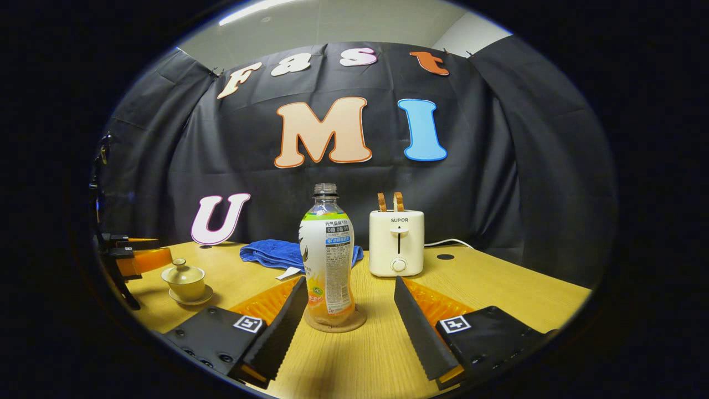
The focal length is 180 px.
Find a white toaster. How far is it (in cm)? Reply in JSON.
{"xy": [395, 226], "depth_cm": 36.8}
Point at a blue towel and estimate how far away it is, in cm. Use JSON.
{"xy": [274, 252], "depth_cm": 53.2}
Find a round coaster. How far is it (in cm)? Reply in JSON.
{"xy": [355, 320], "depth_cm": 21.1}
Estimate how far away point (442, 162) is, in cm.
67.2
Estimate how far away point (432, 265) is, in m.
0.446
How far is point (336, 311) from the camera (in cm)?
17.9
